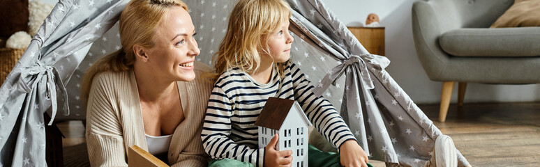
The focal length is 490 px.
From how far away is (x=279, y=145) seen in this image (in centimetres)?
102

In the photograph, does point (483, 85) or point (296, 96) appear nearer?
point (296, 96)

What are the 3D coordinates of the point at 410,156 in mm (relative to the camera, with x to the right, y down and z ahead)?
(372, 193, 1295)

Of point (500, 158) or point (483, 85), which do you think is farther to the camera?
point (483, 85)

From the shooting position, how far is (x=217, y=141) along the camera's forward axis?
3.57 ft

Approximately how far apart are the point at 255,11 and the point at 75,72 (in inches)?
29.6

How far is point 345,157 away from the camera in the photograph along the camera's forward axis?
1087 mm

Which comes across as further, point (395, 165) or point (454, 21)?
point (454, 21)

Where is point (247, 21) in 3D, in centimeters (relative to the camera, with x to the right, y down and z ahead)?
(-5, -14, 111)

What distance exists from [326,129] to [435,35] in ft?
3.73

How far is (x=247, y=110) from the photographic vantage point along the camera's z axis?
114 cm

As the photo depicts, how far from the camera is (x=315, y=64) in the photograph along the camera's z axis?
1.46 metres

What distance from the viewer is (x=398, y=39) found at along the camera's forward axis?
2.75 m

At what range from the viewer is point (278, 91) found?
3.96 ft

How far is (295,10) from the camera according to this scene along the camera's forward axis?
1.30 meters

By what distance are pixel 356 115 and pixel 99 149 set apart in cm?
63

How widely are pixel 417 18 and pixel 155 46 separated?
141 centimetres

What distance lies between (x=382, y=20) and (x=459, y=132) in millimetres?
946

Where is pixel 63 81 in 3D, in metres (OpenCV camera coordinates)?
(-0.48, -0.01, 1.14)

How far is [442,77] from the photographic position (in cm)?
212

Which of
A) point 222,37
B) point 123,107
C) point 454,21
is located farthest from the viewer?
point 454,21

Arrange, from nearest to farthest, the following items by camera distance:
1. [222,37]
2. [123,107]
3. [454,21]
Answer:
[123,107]
[222,37]
[454,21]

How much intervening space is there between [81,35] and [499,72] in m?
1.65
